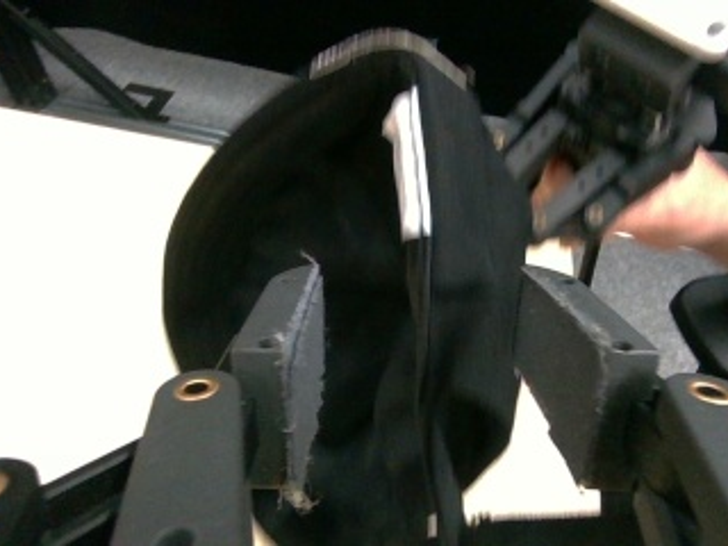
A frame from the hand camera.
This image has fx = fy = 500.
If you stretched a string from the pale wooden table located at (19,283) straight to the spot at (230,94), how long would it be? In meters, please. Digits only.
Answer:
1.533
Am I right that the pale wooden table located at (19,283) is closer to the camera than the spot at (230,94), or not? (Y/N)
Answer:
Y
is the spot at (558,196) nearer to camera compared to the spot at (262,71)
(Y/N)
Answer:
Y
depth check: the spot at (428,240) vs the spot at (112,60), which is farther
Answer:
spot at (112,60)
